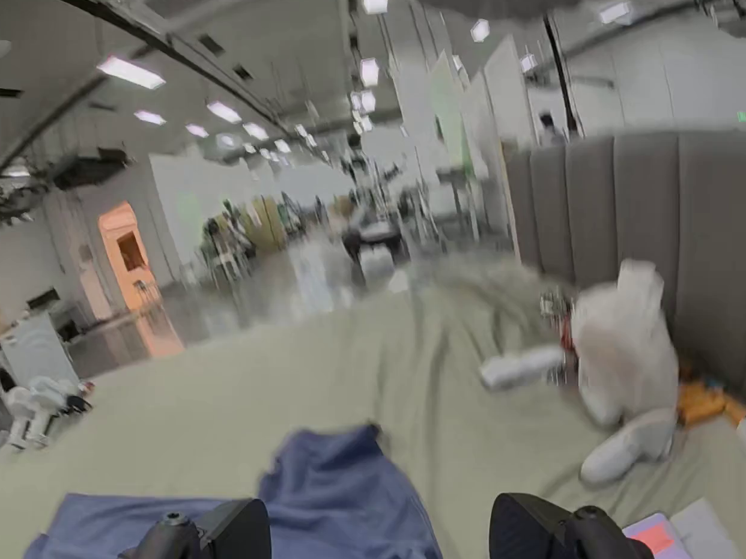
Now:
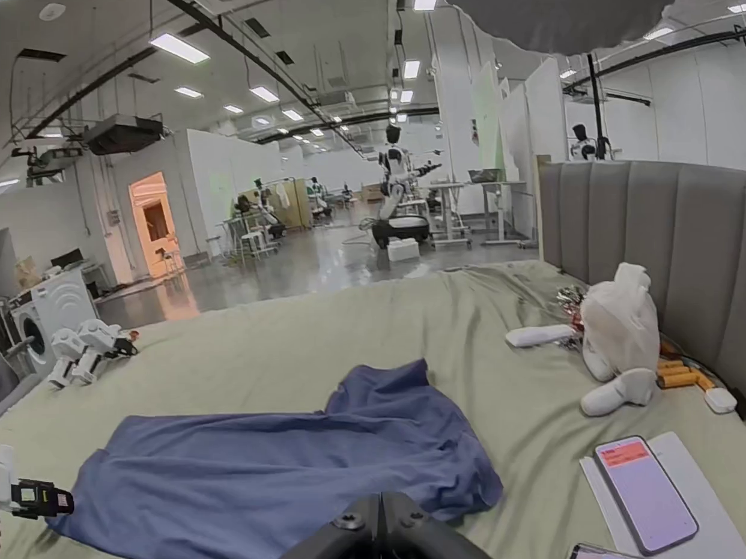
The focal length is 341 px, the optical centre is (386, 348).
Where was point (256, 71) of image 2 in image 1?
[214, 89]
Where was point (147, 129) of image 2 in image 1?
[110, 160]
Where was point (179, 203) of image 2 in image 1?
[149, 233]
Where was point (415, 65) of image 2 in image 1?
[374, 69]
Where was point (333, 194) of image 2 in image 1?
[305, 208]
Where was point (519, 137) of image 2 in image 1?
[484, 130]
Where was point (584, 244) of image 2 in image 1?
[566, 236]
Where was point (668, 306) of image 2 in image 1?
[678, 309]
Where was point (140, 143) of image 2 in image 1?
[105, 174]
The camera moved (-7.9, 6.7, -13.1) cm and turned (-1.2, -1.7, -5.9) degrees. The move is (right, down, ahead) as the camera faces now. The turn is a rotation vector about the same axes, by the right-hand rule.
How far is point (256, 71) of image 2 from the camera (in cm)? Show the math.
Same point in image 1: (214, 89)
Lens distortion: too large to triangulate
Estimated depth: about 529.0 cm
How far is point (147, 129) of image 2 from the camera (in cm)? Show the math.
Same point in image 1: (110, 160)
Lens distortion: too large to triangulate
Estimated depth: about 487.7 cm
